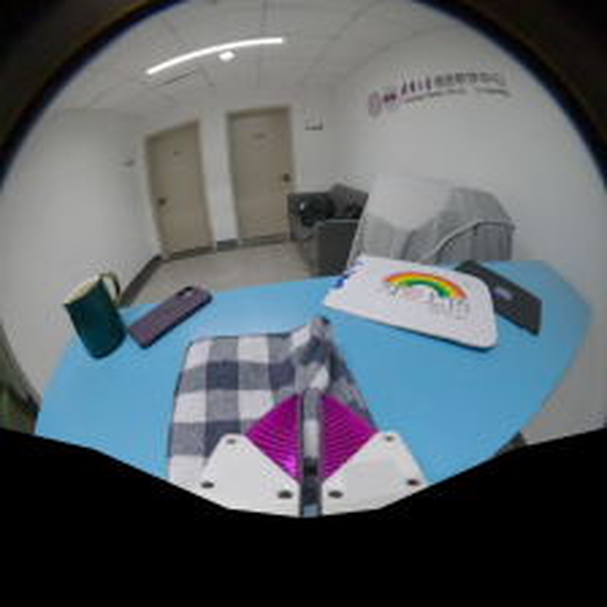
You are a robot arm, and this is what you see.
Q: Let me know the depth of pixel column 163, row 437. (Unit: metres) Number only.
A: 0.19
Q: Can you see whether pixel column 421, row 150 or pixel column 280, row 253 is farther from the camera?
A: pixel column 280, row 253
Q: What's the range from the camera to pixel column 307, row 245? (Unit: metres) Number only.
A: 2.11
Q: How much distance separates the camera from pixel column 321, row 196? (Unit: metres) Number only.
A: 3.21
Q: Tell me if pixel column 204, row 434 is nearer to the camera than 0.3 meters.
A: yes
